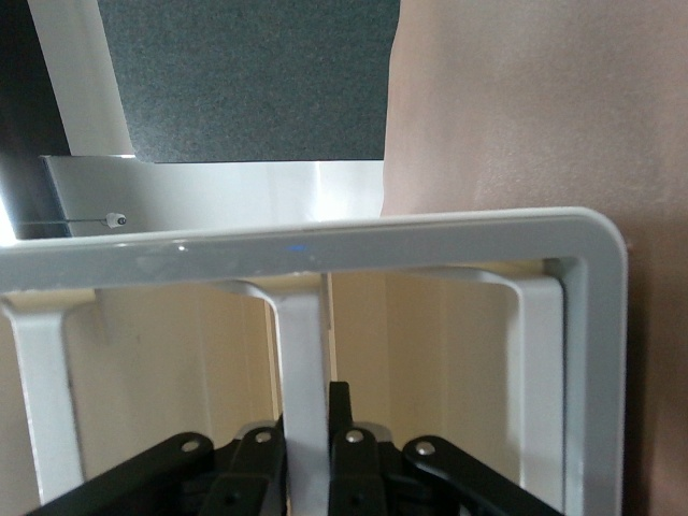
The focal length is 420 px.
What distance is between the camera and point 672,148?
0.102 meters

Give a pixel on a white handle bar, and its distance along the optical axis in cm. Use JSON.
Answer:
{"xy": [301, 334], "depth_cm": 11.0}

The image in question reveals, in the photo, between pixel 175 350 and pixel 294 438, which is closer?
pixel 294 438

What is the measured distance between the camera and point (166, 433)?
6.23 inches

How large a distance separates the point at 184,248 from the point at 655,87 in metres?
0.126

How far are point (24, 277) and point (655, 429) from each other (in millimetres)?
167

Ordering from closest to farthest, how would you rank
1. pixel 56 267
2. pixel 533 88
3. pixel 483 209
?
pixel 56 267
pixel 533 88
pixel 483 209

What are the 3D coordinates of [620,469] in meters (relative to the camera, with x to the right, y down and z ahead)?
(0.075, 0.057, 0.113)

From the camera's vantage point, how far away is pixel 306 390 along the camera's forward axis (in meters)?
0.113

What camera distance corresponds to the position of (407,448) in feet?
0.369

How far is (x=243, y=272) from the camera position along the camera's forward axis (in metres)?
0.103

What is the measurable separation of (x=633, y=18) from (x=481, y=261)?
0.264 feet

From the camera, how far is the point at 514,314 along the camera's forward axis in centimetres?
11.8

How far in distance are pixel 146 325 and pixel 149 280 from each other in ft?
0.190

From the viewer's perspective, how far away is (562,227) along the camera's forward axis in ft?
0.345

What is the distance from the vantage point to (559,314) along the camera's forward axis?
4.44 inches

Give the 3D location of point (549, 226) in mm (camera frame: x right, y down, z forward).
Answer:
(51, -9, 105)

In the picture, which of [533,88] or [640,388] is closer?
[640,388]
